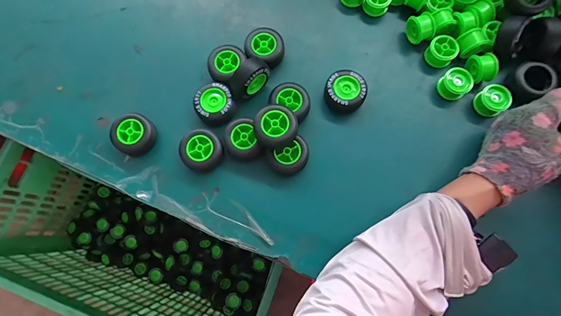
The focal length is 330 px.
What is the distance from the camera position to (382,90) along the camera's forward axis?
0.407 m

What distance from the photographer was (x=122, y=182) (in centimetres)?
39.2

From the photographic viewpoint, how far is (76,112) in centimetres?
41.7

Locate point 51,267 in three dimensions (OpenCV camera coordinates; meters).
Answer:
(-0.549, 0.263, 0.792)

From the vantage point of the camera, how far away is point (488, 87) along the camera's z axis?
386mm

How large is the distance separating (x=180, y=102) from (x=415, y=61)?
30.0cm

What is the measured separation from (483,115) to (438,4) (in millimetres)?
148

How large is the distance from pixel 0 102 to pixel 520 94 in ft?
2.097

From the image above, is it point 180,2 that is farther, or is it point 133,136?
point 180,2

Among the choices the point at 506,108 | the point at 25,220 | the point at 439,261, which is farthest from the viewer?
the point at 25,220

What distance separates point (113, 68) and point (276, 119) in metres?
0.231

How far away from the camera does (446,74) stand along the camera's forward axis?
1.306 ft

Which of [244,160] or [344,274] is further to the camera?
[244,160]

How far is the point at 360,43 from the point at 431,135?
147mm

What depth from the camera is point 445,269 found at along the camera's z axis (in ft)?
1.043

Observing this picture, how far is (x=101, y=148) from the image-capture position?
0.405 m

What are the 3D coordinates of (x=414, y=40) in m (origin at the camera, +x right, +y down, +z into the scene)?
(0.168, -0.147, 0.412)

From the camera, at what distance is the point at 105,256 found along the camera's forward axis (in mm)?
938

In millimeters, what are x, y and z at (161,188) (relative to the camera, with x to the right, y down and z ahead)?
(-141, 36, 393)

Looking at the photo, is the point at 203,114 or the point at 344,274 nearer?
the point at 344,274

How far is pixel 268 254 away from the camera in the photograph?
0.370m

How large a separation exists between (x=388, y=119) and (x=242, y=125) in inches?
7.02

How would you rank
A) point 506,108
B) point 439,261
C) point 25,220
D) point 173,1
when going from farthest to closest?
point 25,220 > point 173,1 > point 506,108 > point 439,261
